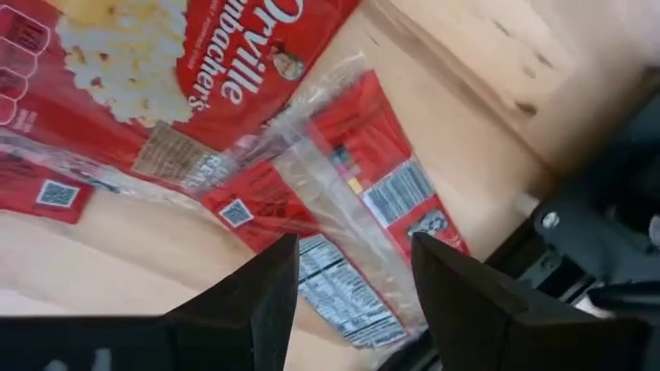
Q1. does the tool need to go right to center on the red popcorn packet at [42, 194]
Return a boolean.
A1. false

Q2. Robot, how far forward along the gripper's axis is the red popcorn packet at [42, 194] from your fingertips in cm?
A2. The forward distance from the fingertips along the gripper's pointing direction to the red popcorn packet at [42, 194] is 4.5cm.

